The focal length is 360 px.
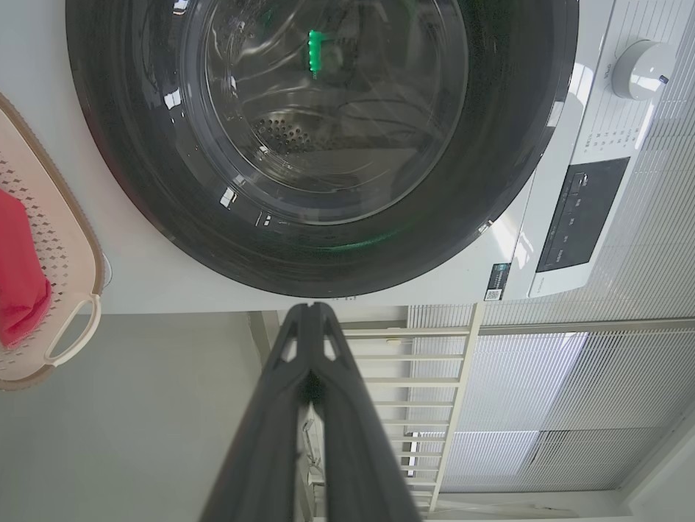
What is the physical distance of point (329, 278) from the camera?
0.452 meters

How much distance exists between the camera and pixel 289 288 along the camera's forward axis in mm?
455

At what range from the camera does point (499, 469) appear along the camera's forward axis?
237.9 centimetres

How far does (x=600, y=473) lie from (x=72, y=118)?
3.174 metres

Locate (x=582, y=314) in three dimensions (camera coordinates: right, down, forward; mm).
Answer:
(1057, 243, 1714)

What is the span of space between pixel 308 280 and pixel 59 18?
380 mm

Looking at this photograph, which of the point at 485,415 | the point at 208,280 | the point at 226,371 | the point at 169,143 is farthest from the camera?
the point at 485,415

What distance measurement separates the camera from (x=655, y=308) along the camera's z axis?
1.696 metres

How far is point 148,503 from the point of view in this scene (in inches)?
29.62

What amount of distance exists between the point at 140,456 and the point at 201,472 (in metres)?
0.383

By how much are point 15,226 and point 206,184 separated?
21.7 centimetres

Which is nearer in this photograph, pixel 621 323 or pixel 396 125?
pixel 396 125

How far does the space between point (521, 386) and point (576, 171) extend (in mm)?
1814

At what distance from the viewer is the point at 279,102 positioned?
0.404m

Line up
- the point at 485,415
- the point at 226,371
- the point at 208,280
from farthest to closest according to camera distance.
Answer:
the point at 485,415 → the point at 226,371 → the point at 208,280

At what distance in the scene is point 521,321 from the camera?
5.667 ft

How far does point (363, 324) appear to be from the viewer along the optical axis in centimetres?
173.7

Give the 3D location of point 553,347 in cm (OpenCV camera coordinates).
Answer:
(98.1, 41.6, 181.3)

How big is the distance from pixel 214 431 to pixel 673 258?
1.912 m

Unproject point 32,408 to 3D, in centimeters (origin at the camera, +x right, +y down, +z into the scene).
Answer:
(-45.7, 21.7, 46.6)

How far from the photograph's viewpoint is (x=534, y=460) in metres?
2.328

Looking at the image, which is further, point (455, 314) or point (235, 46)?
point (455, 314)
